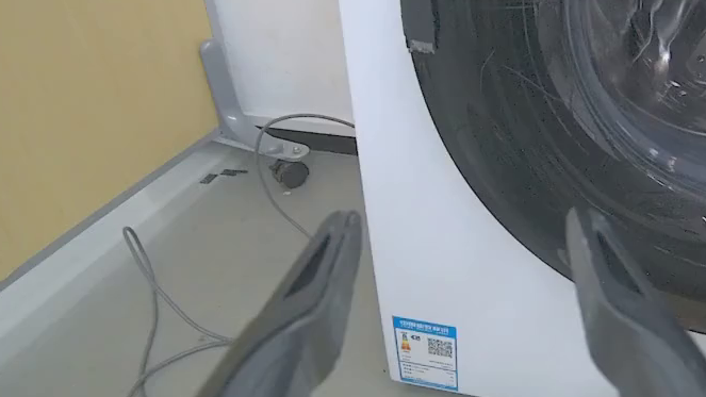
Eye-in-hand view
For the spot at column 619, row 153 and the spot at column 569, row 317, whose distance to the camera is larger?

The spot at column 569, row 317 sits farther back.

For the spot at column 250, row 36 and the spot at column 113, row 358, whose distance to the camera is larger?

The spot at column 250, row 36 sits farther back.

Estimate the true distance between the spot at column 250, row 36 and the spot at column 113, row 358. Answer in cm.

That's roughly 61.9cm.

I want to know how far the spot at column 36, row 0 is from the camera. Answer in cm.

I'd say 79.0cm.

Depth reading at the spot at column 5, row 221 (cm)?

The depth is 80.7cm.

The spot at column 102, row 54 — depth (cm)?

It's about 89.0cm away.

